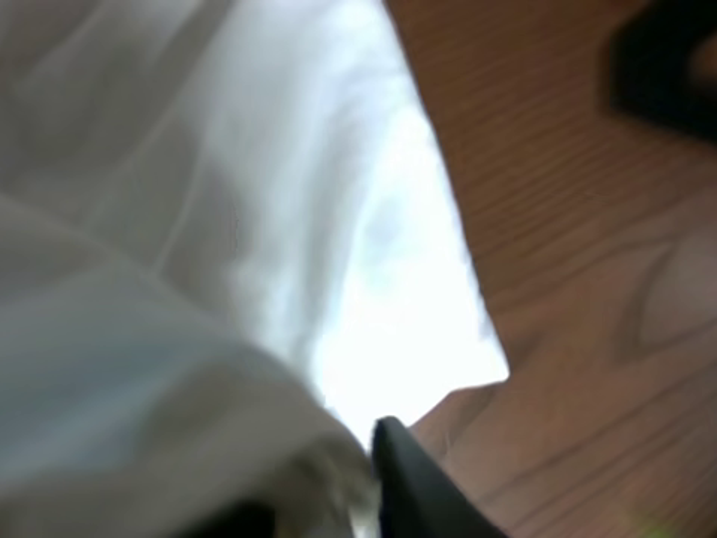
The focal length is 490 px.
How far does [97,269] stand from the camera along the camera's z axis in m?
0.146

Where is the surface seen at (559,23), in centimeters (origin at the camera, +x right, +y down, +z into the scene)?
(8.2, -10.0, 20.2)

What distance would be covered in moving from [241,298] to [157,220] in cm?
3.7

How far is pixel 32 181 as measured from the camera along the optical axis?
0.139 metres

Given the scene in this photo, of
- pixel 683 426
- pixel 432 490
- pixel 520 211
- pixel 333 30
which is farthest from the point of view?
pixel 683 426

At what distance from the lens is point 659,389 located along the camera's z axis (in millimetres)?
250

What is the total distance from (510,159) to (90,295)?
164mm

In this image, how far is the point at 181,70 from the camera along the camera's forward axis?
0.151m

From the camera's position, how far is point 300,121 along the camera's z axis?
0.166m

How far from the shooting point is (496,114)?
7.74 inches

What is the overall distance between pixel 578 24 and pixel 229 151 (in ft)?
0.510

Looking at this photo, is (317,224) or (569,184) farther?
(569,184)

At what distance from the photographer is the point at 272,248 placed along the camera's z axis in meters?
0.165

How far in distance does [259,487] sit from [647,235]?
22.6 cm

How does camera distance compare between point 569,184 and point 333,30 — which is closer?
point 333,30

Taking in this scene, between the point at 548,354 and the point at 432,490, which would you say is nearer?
the point at 432,490

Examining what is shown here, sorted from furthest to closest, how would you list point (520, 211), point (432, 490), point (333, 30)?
point (520, 211) > point (333, 30) > point (432, 490)

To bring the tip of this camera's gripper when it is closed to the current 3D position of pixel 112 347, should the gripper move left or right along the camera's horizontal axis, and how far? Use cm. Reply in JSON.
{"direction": "left", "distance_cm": 6.8}

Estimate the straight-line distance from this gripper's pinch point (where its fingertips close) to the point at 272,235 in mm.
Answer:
86

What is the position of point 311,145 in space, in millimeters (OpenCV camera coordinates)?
(-17, -43, 167)

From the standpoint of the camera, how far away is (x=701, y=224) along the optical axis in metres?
0.247

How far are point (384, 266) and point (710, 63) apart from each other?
188 millimetres

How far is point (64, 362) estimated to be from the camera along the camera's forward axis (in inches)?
5.53

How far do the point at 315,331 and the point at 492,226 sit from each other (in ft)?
0.279

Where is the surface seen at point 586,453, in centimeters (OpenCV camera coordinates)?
(10.8, 8.8, 23.7)

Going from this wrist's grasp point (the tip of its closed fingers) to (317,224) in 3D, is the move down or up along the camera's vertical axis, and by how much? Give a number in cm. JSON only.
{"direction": "up", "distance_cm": 4.9}

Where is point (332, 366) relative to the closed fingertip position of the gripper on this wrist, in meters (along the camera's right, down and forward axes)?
(-0.002, 0.002, 0.082)
